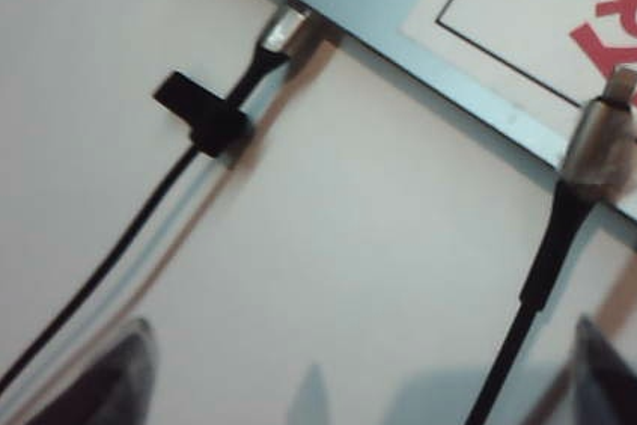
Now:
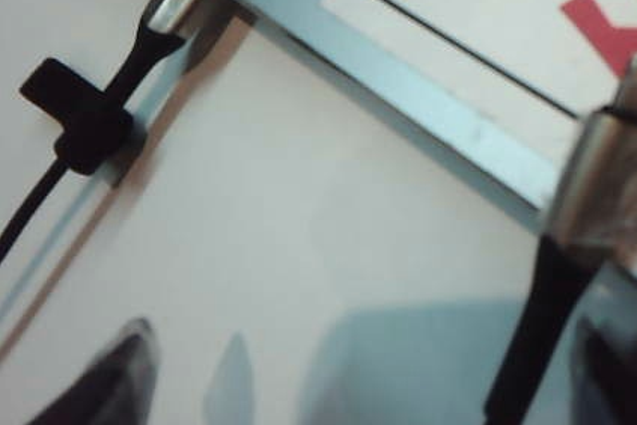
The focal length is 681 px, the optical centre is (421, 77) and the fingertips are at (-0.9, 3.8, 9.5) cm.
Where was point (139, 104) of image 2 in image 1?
[251, 107]
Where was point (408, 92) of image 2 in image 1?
[464, 91]
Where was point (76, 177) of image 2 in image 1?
[202, 159]
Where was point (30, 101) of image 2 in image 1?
[162, 104]
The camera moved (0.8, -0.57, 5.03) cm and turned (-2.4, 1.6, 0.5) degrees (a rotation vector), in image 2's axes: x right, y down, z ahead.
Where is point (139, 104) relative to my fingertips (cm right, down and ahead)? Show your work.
In image 1: (251, 107)
Lens distortion: small
Without the rotation = (251, 107) rotated by (2.4, -1.6, -0.5) degrees = (231, 80)
Disparity in x = 231 - 139 = 92 px
Pixels from centre = 231 - 421 = -190 px
Depth = (focal length * move right - pixels from centre * move ahead) / disparity = (681 * 0.8 - (-190) * 5.03) / 92 = (544.8 - (-955.7)) / 92 = 1500.5 / 92 = 16.3 cm
Right of the camera = (x - centre x) * depth / focal length = (139 - 421) * 16.3 / 681 = -6.7 cm
Down from the camera = (y - centre y) * depth / focal length = (104 - 77) * 16.3 / 681 = 0.6 cm
Offset = (right, down, depth) - fingertips = (-6.7, 0.6, 16.3) - (-0.9, 3.8, 9.5) = (-5.8, -3.2, 6.8) cm
If I closed now, would that point be between the fingertips? no
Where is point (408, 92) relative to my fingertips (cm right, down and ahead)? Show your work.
In image 1: (464, 91)
Lens distortion: small
Without the rotation = (464, 91) rotated by (2.4, -1.6, -0.5) degrees = (445, 62)
Disparity in x = 445 - 408 = 37 px
Pixels from centre = 445 - 421 = 24 px
Depth = (focal length * move right - pixels from centre * move ahead) / disparity = (681 * 0.8 - 24 * 5.03) / 37 = (544.8 - 120.72) / 37 = 424.08 / 37 = 11.5 cm
Right of the camera = (x - centre x) * depth / focal length = (408 - 421) * 11.5 / 681 = -0.2 cm
Down from the camera = (y - centre y) * depth / focal length = (92 - 77) * 11.5 / 681 = 0.3 cm
Offset = (right, down, depth) - fingertips = (-0.2, 0.3, 11.5) - (-0.9, 3.8, 9.5) = (0.7, -3.5, 2.0) cm
If I closed now, would that point be between the fingertips? no
